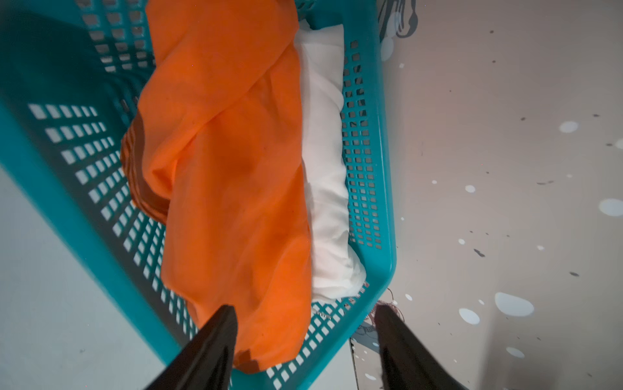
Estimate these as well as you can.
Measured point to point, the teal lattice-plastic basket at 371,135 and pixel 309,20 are 12.0 centimeters apart.
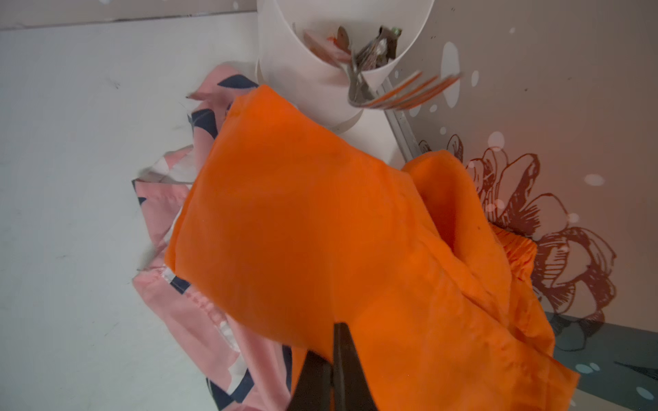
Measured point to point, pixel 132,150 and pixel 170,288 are 11.4 centimeters apart.
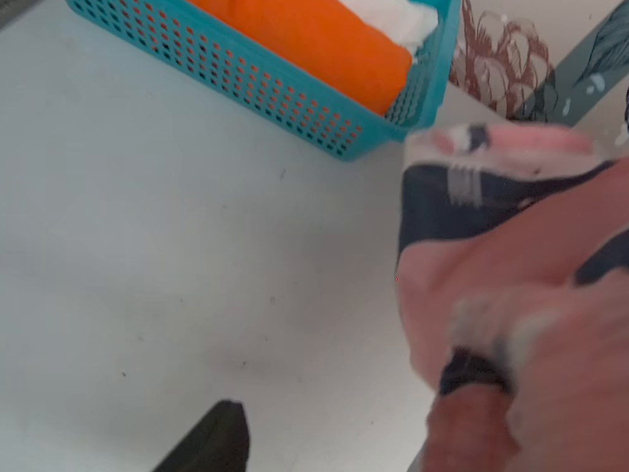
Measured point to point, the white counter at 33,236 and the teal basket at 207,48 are 17.1 centimeters apart.
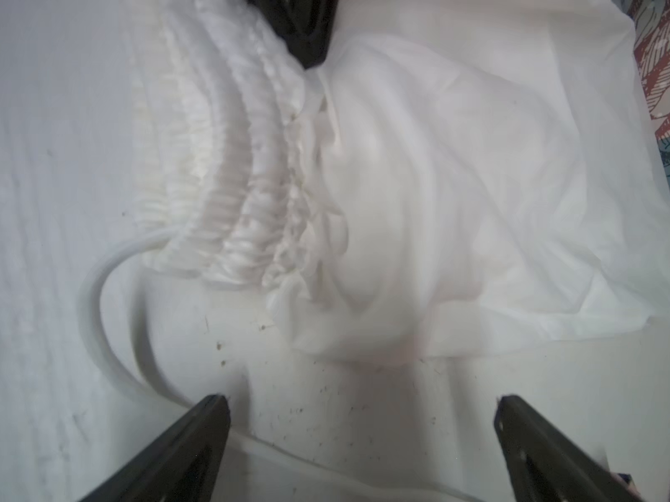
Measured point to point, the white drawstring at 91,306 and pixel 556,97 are 37.8 centimeters apart.
